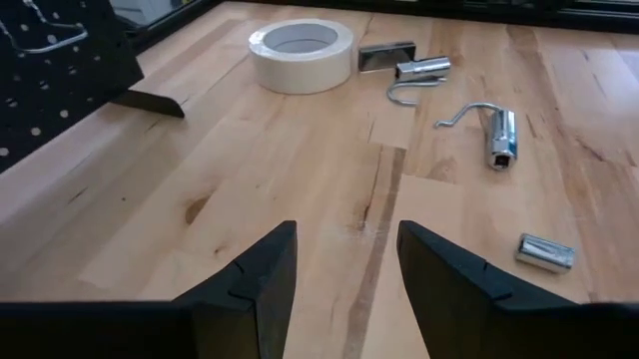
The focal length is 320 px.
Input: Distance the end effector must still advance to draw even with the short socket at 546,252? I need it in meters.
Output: 0.067 meters
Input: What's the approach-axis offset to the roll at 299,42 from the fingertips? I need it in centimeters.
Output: 32.9 centimeters
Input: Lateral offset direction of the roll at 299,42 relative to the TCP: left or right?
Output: Left
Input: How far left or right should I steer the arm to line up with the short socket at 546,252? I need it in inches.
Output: 4.8 inches to the right
